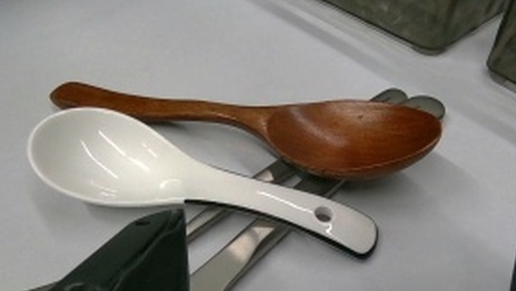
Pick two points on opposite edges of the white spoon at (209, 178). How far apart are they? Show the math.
Real span ~ 12.0 cm
Edges: (28, 142), (343, 205)
Span in the image = sqrt((343 - 28)**2 + (205 - 142)**2) = 321 px
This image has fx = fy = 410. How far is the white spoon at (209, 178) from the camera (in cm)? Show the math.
Distance from the camera = focal length * real span / span in the image = 410 * 12.0 / 321 = 15.3 cm
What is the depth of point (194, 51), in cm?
22.6
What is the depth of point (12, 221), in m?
0.158
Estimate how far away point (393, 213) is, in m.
0.153
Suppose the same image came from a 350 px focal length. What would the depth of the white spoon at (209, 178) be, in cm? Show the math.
Distance from the camera = focal length * real span / span in the image = 350 * 12.0 / 321 = 13.1 cm
